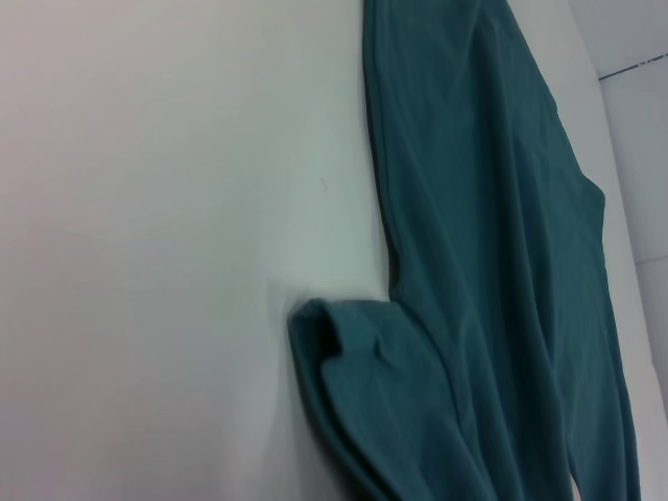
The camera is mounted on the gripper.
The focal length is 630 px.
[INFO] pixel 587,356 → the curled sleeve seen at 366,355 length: 0.37 m
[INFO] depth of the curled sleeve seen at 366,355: 0.22 m
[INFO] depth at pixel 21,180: 0.13 m
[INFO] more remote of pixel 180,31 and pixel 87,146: pixel 180,31
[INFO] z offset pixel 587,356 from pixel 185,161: 0.36 m
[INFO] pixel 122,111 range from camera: 0.16 m
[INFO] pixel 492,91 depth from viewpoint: 0.44 m
